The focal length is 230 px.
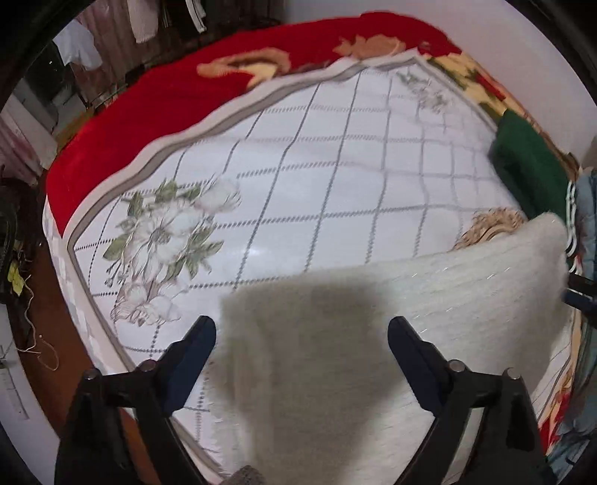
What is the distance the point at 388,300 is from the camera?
22.5 cm

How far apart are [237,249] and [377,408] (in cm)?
22.2

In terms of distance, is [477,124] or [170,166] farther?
[477,124]

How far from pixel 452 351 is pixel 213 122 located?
0.42 metres

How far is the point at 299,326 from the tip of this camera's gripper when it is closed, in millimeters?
83

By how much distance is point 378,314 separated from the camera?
219 mm

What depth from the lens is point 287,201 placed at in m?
0.23

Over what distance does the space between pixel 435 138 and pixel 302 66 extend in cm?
26.3

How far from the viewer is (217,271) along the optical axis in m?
0.21

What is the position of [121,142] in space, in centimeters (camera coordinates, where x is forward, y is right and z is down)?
(21.2, -24.4, -14.8)

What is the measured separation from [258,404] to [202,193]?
0.725ft

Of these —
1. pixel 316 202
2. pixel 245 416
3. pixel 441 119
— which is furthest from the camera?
pixel 441 119

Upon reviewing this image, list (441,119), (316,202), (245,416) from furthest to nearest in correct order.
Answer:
(441,119) → (316,202) → (245,416)

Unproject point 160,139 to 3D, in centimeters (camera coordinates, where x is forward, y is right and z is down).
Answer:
(22.6, -18.0, -14.3)

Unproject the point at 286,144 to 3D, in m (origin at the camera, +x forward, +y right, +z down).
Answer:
(0.254, -0.018, -0.129)

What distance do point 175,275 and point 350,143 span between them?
25.9 centimetres

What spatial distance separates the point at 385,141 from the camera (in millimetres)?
283

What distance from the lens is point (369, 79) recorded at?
32.3 centimetres

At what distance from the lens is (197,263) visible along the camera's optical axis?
0.21m

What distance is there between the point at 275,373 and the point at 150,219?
0.666 ft

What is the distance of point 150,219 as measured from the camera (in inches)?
8.13

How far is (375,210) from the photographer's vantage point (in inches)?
9.79

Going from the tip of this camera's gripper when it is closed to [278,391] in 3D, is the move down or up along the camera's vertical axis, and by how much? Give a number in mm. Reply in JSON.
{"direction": "down", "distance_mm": 98}

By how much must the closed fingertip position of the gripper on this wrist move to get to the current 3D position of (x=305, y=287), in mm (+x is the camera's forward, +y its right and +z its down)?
(85, 4, -1)

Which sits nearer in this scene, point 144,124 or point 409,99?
point 144,124

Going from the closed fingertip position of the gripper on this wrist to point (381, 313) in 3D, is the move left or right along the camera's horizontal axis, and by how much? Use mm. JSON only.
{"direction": "right", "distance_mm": 83}

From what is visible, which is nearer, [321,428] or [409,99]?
[321,428]
